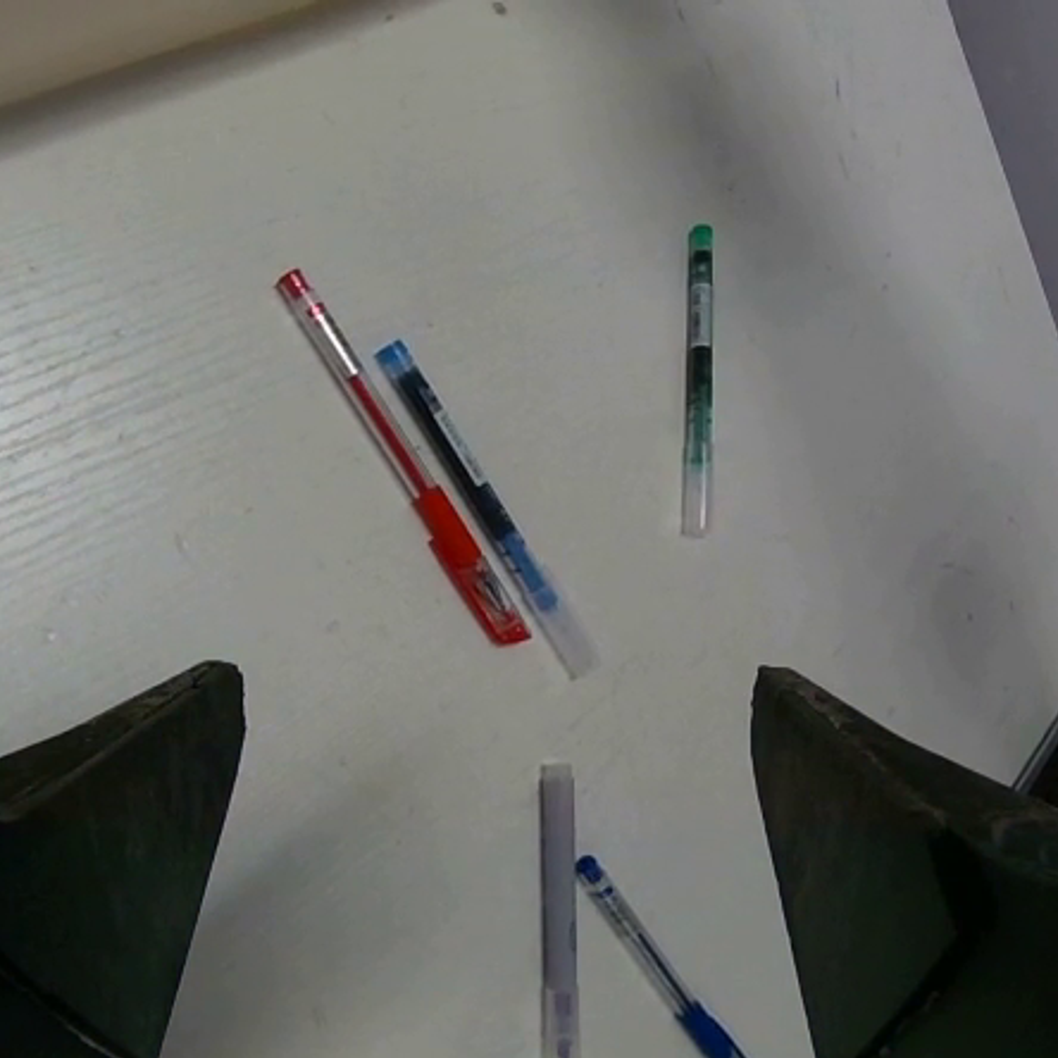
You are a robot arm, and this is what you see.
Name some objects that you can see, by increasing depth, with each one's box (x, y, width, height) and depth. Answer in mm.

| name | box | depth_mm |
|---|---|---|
| red pen | [276, 269, 253, 377] | 328 |
| green pen | [682, 224, 30, 315] | 409 |

